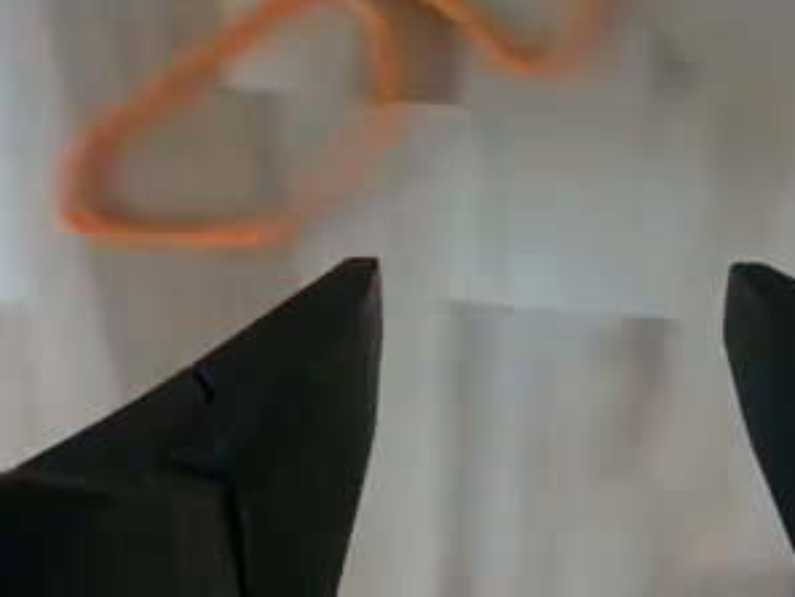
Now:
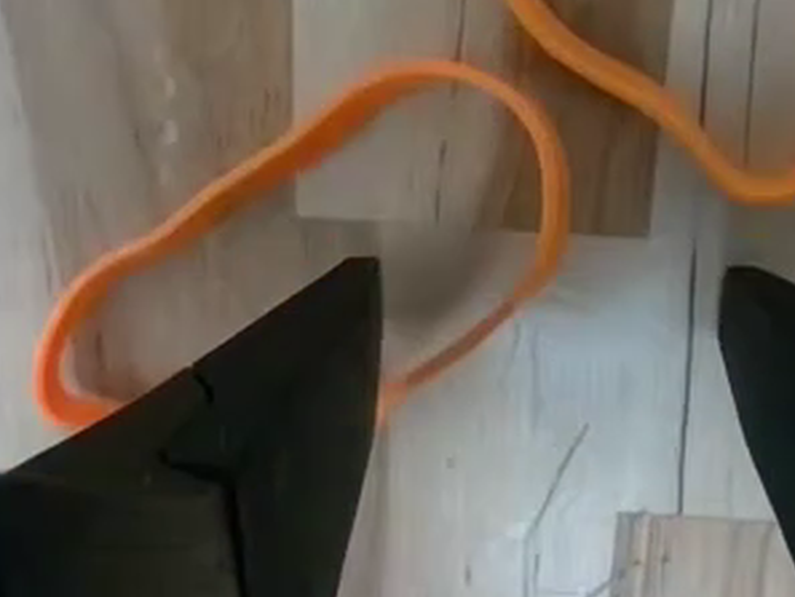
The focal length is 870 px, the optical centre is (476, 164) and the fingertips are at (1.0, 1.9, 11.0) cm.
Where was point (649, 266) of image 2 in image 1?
[459, 124]
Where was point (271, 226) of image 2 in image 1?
[210, 92]
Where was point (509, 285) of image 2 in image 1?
[367, 137]
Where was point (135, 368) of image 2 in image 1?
[127, 201]
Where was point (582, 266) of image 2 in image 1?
[414, 125]
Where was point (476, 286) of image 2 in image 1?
[345, 137]
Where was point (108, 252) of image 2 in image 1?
[106, 111]
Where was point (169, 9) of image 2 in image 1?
out of view
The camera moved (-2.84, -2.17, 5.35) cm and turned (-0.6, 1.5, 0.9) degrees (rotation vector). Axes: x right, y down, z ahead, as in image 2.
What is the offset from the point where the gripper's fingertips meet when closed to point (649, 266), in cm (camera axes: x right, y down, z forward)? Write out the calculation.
Same point in image 1: (459, 124)
Lens distortion: small
With the camera's turn undone = (459, 124) rotated by (0.6, -1.5, -0.9) degrees = (435, 115)
Shift in x = 435 − 649 = -214 px
Pixels from centre = 435 − 476 = -41 px
Depth = (focal length × move right − pixels from centre × move ahead) / shift = (870 × (-2.84) − (-41) × 5.35) / (-214) = (-2470.8 − (-219.35)) / (-214) = -2251.45 / (-214) = 10.5 cm
Right of the camera = (x − centre x) × depth / focal length = (649 − 476) × 10.5 / 870 = 2.1 cm
Down from the camera = (y − centre y) × depth / focal length = (266 − 164) × 10.5 / 870 = 1.2 cm
From the fingertips = (right, down, depth) − fingertips = (2.1, 1.2, 10.5) − (1.0, 1.9, 11.0) = (1.1, -0.7, -0.5) cm
If I closed now, would that point be between the fingertips? yes
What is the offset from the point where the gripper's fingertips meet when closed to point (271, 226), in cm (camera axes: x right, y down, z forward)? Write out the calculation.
Same point in image 1: (210, 92)
Lens distortion: small
With the camera's turn undone = (210, 92) rotated by (0.6, -1.5, -0.9) degrees = (183, 87)
Shift in y = 87 − 226 = -139 px
Pixels from centre = 87 − 164 = -77 px
Depth = (focal length × move down − pixels from centre × move ahead) / shift = (870 × (-2.17) − (-77) × 5.35) / (-139) = (-1887.9 − (-411.95)) / (-139) = -1475.95 / (-139) = 10.6 cm
Right of the camera = (x − centre x) × depth / focal length = (271 − 476) × 10.6 / 870 = -2.5 cm
Down from the camera = (y − centre y) × depth / focal length = (226 − 164) × 10.6 / 870 = 0.8 cm
From the fingertips = (right, down, depth) − fingertips = (-2.5, 0.8, 10.6) − (1.0, 1.9, 11.0) = (-3.5, -1.1, -0.4) cm
If I closed now, would that point be between the fingertips? maybe
